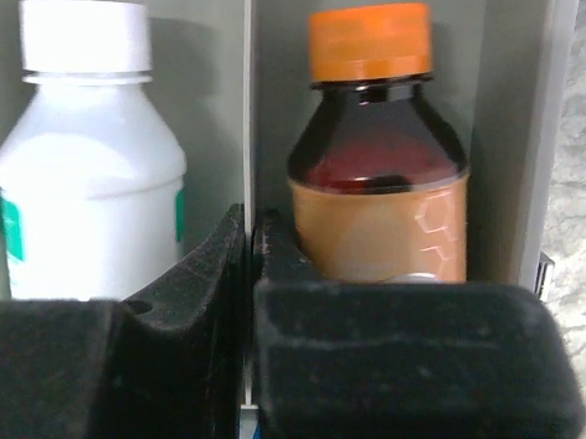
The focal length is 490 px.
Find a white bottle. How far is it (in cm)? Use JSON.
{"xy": [90, 166], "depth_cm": 10.7}
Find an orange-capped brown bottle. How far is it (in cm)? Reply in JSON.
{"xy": [378, 166], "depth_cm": 11.2}
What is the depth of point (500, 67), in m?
0.137
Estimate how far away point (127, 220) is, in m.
0.113
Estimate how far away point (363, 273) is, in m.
0.115
